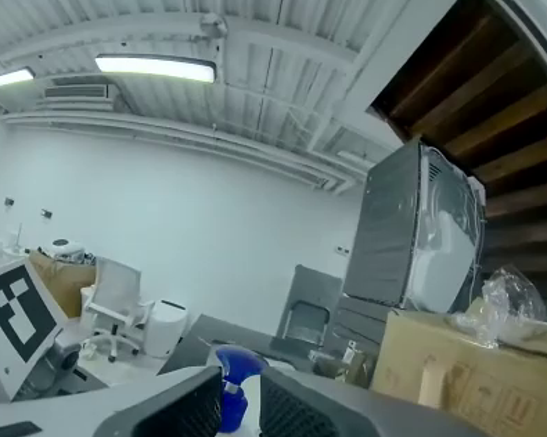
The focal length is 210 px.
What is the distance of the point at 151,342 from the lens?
5.279 ft

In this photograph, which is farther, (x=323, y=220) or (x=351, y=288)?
(x=323, y=220)

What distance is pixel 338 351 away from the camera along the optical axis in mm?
959

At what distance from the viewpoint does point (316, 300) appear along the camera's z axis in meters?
2.40

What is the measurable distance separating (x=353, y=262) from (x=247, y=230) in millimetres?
1632

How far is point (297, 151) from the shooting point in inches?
112.04

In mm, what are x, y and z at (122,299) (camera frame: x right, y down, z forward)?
(-1294, 652, 1419)

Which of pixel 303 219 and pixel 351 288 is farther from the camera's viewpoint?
pixel 303 219

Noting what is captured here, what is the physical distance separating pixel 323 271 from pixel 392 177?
1.79 m

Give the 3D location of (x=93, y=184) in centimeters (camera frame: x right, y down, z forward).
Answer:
(-255.7, -63.3, 244.7)

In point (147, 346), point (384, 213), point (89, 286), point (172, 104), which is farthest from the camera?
point (172, 104)

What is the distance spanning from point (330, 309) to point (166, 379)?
8.762 ft

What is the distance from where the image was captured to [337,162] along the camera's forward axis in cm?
238.7

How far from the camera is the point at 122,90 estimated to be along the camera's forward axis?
2.23 meters

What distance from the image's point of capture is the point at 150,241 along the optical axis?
237.2 cm

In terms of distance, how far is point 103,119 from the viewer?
2.32 meters

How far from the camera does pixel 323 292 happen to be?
2453 millimetres

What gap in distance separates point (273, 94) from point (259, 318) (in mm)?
2505

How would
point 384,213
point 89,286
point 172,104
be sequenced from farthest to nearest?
point 172,104, point 89,286, point 384,213

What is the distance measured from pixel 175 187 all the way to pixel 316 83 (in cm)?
201.3

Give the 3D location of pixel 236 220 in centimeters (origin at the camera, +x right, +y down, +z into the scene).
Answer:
(-46.6, 1.8, 263.1)

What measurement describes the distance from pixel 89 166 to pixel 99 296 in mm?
2265

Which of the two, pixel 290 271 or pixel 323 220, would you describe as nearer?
pixel 290 271
